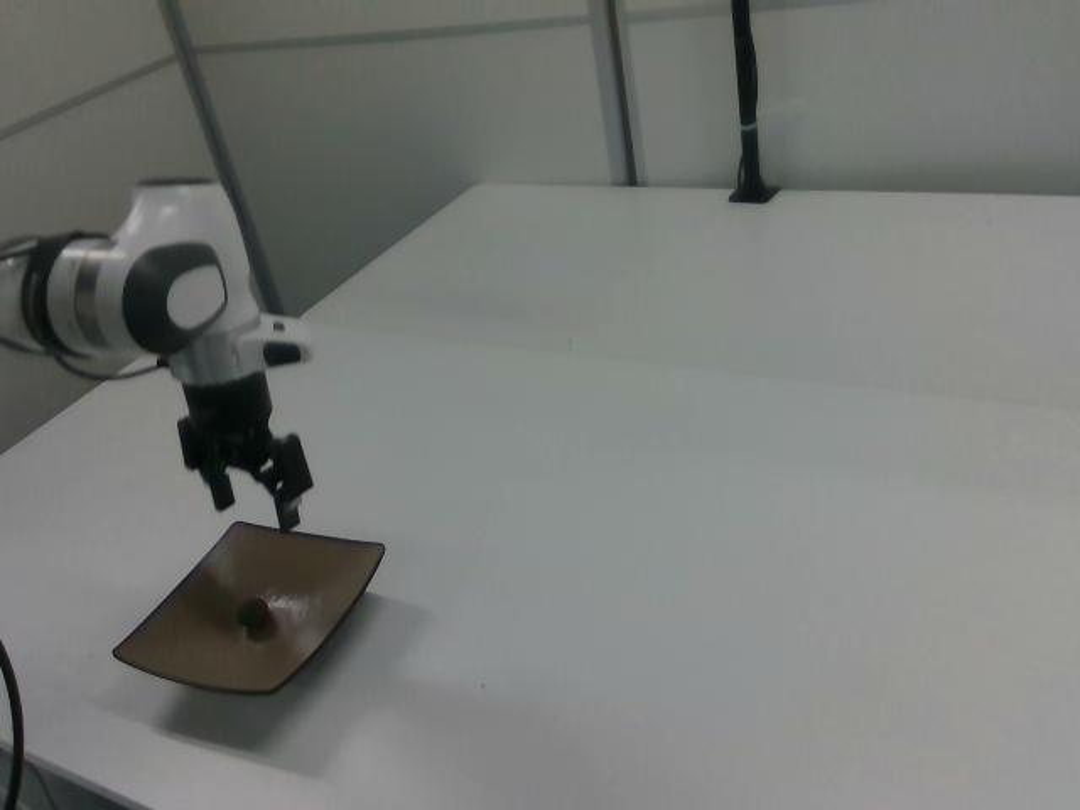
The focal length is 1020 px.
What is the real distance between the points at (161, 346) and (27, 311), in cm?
10.9
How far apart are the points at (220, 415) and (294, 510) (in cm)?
12.1
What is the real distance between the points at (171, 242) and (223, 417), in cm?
18.3
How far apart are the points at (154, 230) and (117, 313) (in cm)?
7.9
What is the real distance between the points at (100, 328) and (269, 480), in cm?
23.6
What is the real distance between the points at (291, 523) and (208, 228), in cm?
29.7
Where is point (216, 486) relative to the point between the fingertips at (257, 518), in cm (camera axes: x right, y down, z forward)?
-4.2, -3.2, 0.4
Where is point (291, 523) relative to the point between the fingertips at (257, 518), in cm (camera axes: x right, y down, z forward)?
4.4, 0.1, -3.9
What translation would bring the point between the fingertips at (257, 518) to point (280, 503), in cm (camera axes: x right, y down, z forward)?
3.5, -2.0, -4.5
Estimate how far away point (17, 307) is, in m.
0.815
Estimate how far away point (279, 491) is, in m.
0.980
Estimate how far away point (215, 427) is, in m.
0.948
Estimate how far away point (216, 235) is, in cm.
87.6
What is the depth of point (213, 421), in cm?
94.5
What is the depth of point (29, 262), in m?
0.819
